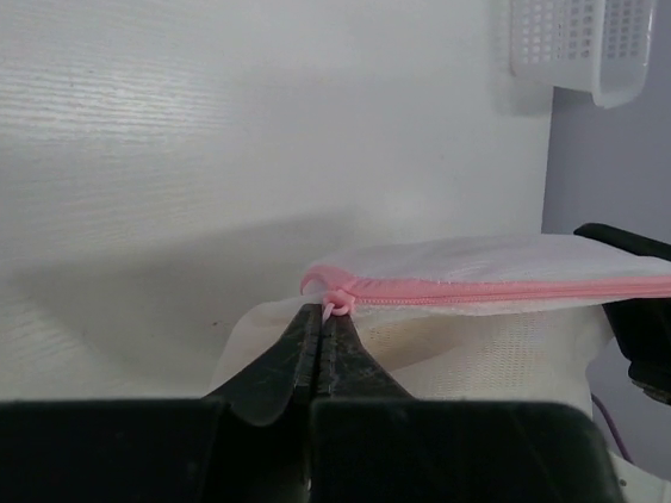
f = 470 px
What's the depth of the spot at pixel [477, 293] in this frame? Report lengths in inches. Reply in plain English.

From the lens, the spot at pixel [477, 293] is about 5.5 in away.

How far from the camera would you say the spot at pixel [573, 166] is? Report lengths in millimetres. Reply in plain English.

Measured from the camera, the spot at pixel [573, 166] is 725 mm away.

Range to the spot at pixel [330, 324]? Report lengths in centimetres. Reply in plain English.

The spot at pixel [330, 324] sits 12.2 cm from the camera.

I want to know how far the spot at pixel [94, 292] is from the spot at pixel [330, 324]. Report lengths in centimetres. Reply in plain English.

Going straight from the spot at pixel [94, 292] to the spot at pixel [330, 324] covers 15.7 cm.

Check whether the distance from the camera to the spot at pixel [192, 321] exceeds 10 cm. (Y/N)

Y

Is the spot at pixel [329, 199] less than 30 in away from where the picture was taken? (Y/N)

Y

